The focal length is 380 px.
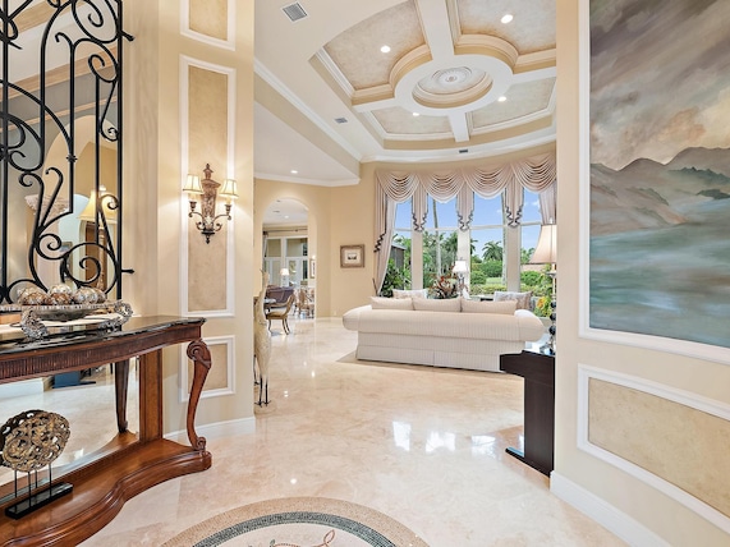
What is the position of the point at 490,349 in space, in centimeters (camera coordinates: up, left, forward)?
(-94, -153, 473)

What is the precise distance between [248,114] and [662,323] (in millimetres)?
2894

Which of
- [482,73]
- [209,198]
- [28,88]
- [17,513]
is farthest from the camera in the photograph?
[482,73]

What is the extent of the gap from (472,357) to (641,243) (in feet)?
10.9

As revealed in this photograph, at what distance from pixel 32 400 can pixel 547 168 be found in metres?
8.59

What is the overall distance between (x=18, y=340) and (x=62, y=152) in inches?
160

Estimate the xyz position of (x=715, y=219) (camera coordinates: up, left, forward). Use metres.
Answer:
(0.20, -1.29, 1.45)

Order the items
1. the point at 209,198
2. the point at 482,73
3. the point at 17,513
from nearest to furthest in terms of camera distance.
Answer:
the point at 17,513 → the point at 209,198 → the point at 482,73

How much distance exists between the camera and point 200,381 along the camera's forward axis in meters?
2.38

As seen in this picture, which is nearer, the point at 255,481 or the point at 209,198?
the point at 255,481

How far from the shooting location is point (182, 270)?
105 inches

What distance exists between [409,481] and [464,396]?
1727mm

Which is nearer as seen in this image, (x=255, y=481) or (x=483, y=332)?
(x=255, y=481)

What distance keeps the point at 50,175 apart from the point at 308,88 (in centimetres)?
351

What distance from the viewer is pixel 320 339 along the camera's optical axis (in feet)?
22.7

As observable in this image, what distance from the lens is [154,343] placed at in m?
2.06

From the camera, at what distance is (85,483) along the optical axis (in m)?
1.93

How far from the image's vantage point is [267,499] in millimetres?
2034

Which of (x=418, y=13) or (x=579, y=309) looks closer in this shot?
(x=579, y=309)

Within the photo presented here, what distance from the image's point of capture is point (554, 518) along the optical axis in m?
1.93

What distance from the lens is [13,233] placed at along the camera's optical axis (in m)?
4.61

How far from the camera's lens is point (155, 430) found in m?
2.45

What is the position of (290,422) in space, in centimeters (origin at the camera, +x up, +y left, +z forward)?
(-123, 62, 311)
